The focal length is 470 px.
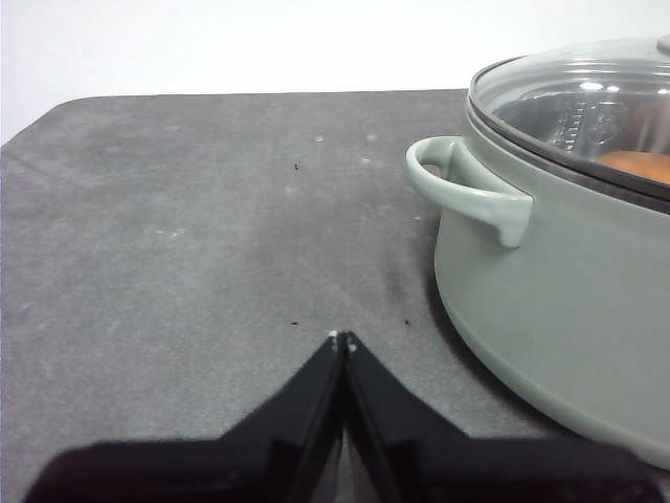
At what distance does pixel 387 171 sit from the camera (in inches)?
19.46

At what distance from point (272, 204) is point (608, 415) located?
12.24 inches

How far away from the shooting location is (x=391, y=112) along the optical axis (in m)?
0.647

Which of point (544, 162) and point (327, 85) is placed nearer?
point (544, 162)

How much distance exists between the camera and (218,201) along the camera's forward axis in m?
0.436

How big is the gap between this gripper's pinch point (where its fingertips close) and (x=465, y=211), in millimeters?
97

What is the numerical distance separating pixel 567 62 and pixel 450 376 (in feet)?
0.701

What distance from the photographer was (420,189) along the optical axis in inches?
8.26

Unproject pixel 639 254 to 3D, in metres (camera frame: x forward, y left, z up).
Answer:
(0.167, -0.104, -0.001)

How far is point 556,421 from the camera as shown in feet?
0.747

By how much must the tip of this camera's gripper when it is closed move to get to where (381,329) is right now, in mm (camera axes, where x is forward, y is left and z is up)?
(167, -24, -22)

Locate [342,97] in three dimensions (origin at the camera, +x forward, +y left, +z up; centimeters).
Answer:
(70.1, 0.0, 22.7)

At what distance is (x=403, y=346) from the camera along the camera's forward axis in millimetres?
288

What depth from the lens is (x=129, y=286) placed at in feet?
1.090

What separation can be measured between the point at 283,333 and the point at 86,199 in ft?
0.857

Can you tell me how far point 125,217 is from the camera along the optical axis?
16.19 inches

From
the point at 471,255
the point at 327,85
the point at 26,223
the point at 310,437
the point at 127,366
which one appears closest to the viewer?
the point at 310,437

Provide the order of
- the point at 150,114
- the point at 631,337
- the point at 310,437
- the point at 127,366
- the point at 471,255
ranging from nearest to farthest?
the point at 310,437, the point at 631,337, the point at 471,255, the point at 127,366, the point at 150,114

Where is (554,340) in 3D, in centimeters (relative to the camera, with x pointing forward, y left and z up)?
(20.8, -9.2, -3.8)

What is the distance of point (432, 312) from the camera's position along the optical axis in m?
0.314

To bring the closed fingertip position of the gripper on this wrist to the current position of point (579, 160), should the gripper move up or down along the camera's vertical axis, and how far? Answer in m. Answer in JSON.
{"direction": "up", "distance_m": 0.060}

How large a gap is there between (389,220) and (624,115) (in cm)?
18.4

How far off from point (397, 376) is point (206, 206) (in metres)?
0.248

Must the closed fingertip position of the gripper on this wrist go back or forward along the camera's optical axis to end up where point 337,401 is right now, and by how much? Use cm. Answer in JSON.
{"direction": "back", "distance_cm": 2.4}

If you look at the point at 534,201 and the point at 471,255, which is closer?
the point at 534,201

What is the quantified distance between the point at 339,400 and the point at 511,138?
0.461 ft

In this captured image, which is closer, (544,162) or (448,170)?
(544,162)
